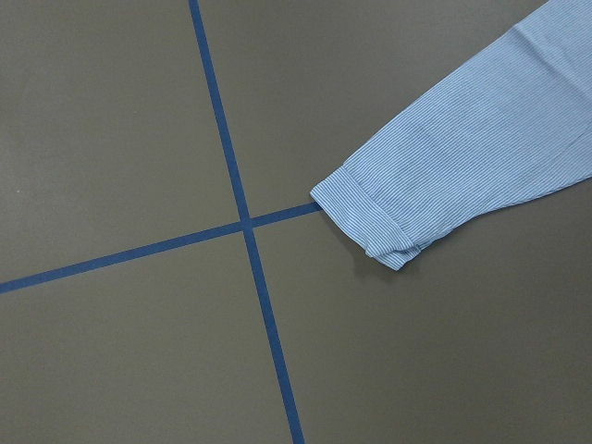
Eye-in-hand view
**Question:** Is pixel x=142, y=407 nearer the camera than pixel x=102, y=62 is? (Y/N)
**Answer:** Y.

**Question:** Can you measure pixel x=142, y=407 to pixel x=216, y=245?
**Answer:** Roughly 16.3 centimeters.

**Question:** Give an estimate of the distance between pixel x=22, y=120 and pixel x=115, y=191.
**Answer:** Roughly 13.3 centimeters.

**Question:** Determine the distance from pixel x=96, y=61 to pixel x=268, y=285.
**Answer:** Roughly 30.7 centimeters.

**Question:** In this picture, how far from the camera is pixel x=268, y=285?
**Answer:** Roughly 41.4 centimeters.

